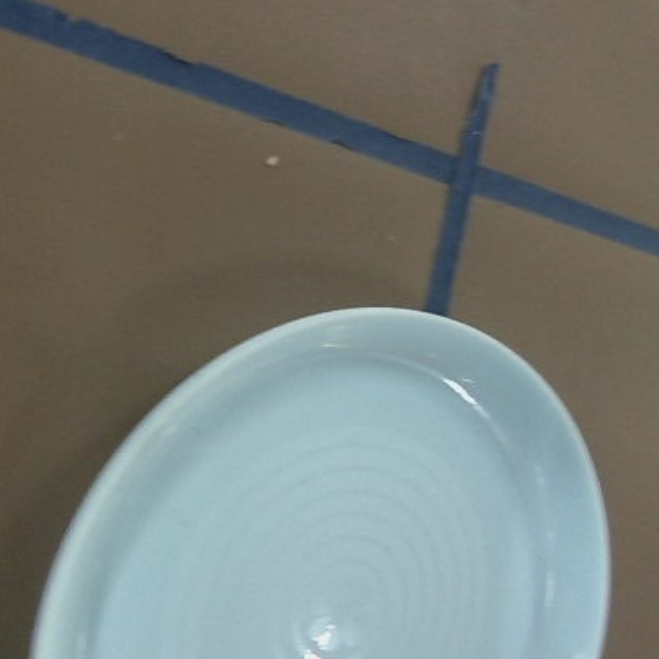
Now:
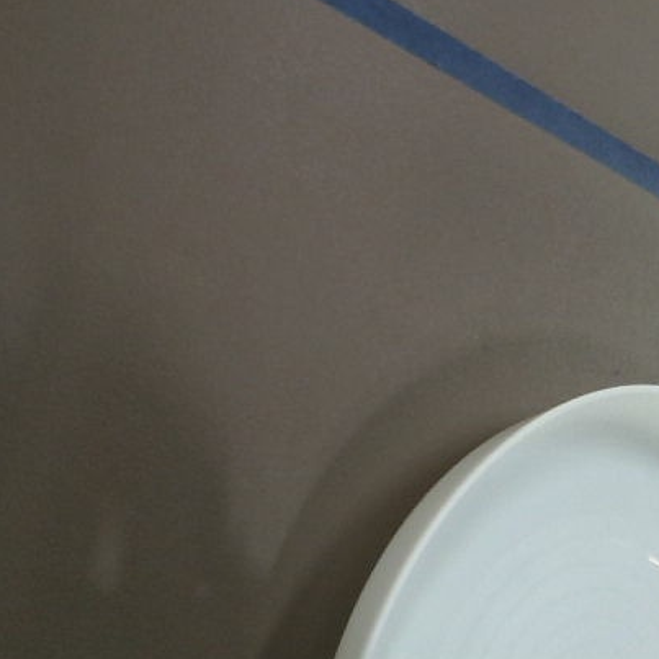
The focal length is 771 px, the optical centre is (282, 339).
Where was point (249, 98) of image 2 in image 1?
out of view
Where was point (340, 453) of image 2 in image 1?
out of view
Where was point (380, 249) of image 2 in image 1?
out of view
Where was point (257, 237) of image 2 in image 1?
out of view
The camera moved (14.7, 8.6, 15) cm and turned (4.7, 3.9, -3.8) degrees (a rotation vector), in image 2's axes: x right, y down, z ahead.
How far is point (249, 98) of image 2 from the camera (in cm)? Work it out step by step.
Same point in image 1: out of view, so can't triangulate
Estimated depth: about 15.7 cm
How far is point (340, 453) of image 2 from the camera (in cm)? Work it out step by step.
Same point in image 1: out of view, so can't triangulate
Estimated depth: about 16.5 cm
